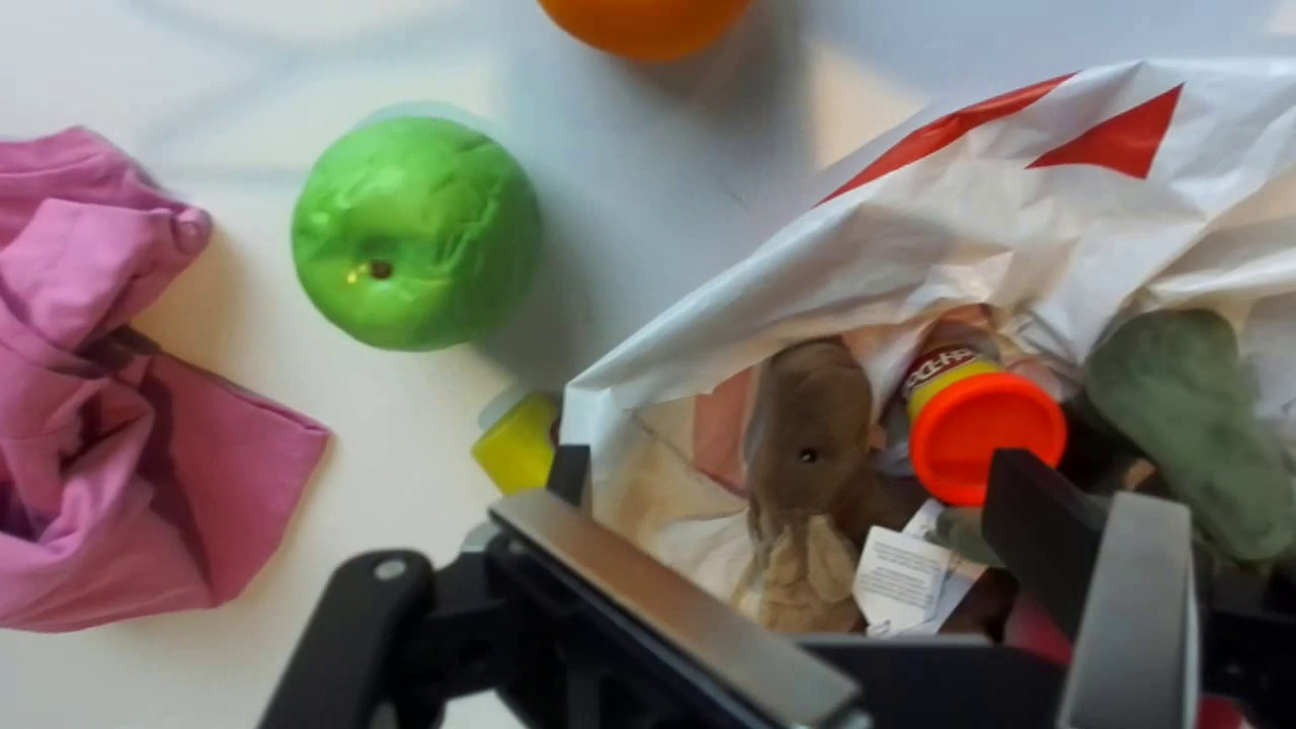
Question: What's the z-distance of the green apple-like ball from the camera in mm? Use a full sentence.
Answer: From the lens, the green apple-like ball is about 221 mm away.

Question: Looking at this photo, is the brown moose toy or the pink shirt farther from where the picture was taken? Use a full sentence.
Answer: Ranking the brown moose toy and the pink shirt by depth, the farther comes out as the pink shirt.

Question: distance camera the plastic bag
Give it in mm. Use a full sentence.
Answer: The photo places the plastic bag at a depth of 247 mm.

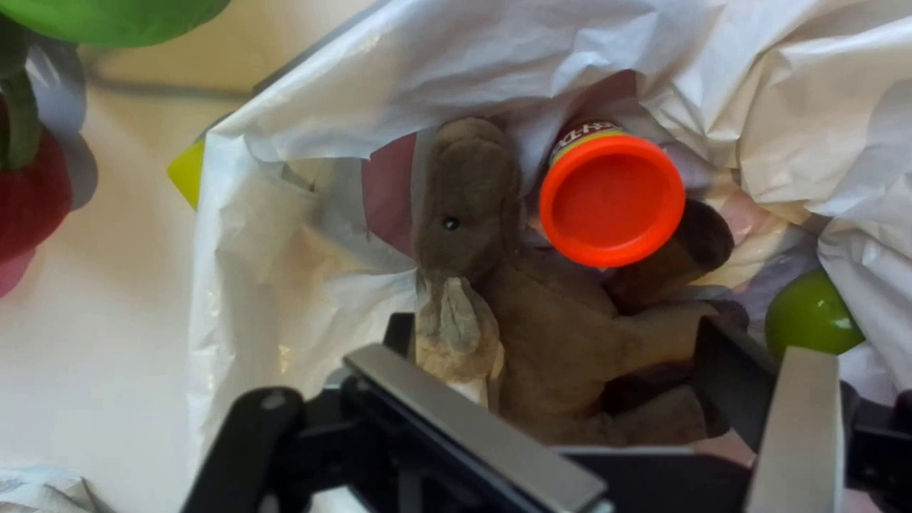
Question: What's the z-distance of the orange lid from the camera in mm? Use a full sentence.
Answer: From the lens, the orange lid is about 190 mm away.

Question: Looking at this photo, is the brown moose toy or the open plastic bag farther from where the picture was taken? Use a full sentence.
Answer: Ranking the brown moose toy and the open plastic bag by depth, the farther comes out as the brown moose toy.

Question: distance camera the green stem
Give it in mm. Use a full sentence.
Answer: The photo places the green stem at a depth of 203 mm.

